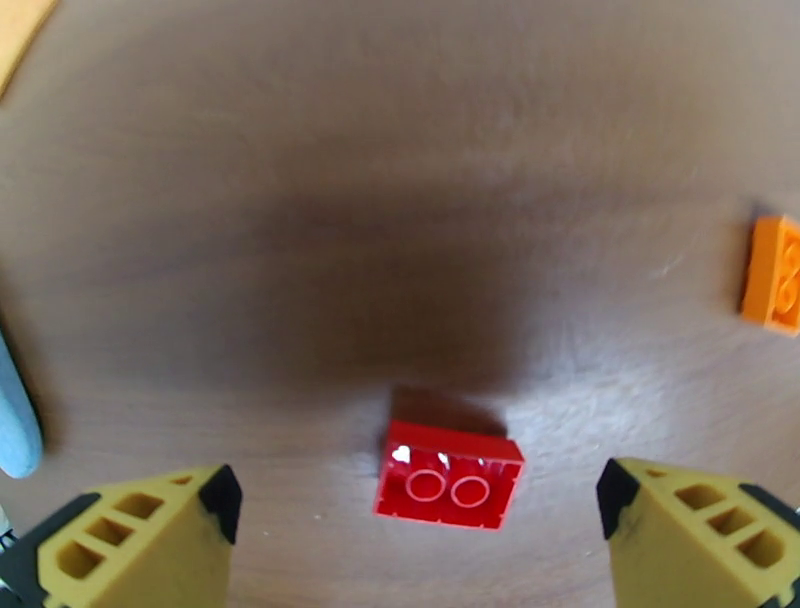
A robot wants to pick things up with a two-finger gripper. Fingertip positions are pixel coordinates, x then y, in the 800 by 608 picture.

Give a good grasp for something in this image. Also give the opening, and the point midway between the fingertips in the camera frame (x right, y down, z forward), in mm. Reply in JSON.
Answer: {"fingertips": [[334, 432], [543, 482]], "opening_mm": 83, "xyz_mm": [13, 63, 145]}

